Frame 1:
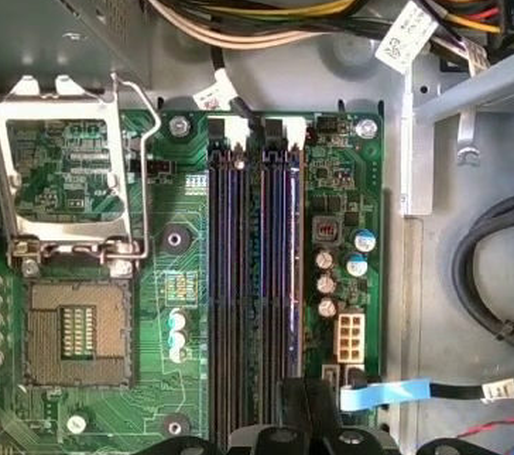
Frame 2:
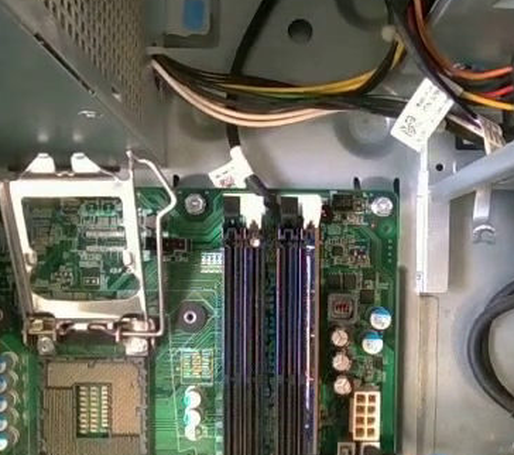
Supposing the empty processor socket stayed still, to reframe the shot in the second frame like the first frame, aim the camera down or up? down
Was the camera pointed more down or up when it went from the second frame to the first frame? down
